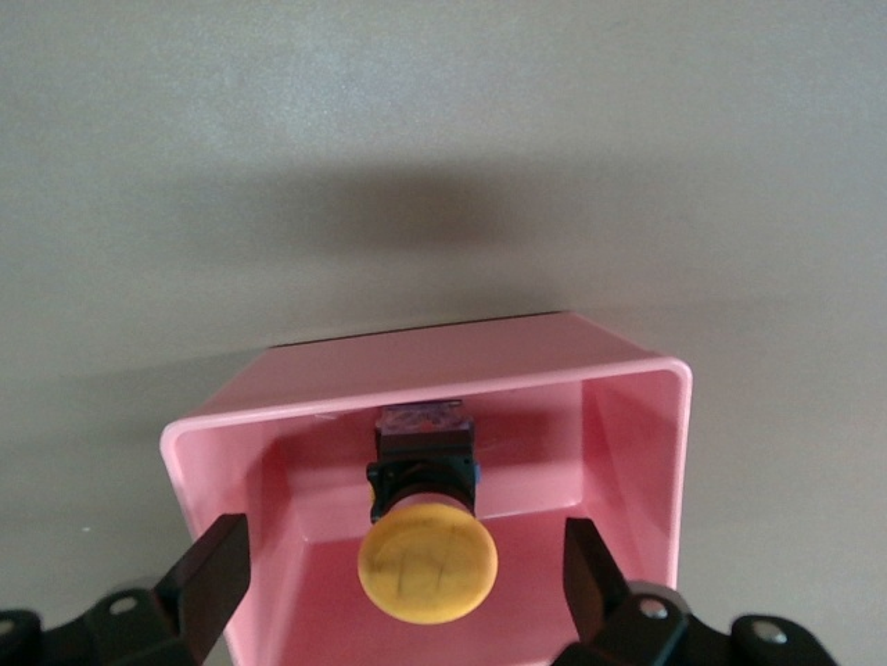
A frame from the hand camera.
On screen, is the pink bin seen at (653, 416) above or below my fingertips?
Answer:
above
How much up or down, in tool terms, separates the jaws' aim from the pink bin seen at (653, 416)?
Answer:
0.034 m up
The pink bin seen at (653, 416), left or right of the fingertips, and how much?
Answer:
0.075 m right
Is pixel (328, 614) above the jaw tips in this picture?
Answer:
no
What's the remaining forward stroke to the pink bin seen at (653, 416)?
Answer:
approximately 0.006 m
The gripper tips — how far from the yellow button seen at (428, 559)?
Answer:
approximately 0.019 m
